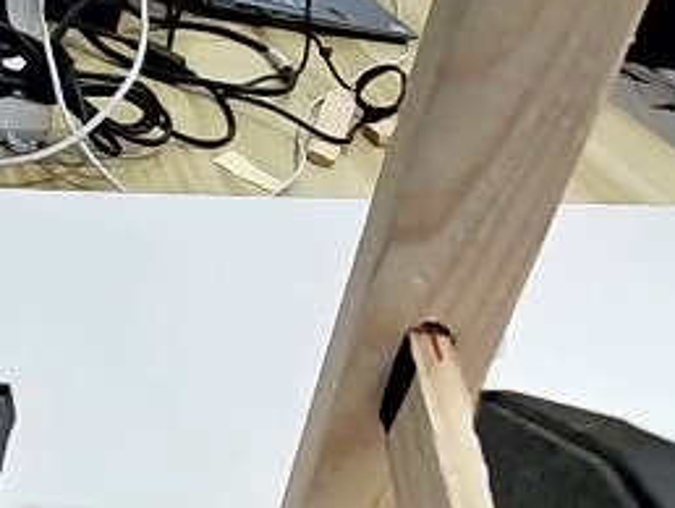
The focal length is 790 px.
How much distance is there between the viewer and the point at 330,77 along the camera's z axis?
0.763 meters

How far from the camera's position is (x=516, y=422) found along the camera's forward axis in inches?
3.47

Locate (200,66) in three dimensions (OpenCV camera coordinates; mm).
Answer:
(-118, -155, 695)

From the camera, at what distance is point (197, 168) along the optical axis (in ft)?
1.845

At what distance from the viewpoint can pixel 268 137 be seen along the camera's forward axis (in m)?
0.637

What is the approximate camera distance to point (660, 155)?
2.902 feet

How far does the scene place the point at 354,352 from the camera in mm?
167

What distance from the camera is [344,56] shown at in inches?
32.02

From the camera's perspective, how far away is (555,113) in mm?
154

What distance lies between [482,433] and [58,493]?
23.4cm

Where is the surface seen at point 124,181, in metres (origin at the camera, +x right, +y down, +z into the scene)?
(-0.137, -0.046, 0.511)

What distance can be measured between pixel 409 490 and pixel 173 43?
625 mm

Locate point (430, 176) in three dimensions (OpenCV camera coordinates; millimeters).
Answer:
(17, -14, 159)

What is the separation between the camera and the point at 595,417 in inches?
3.30
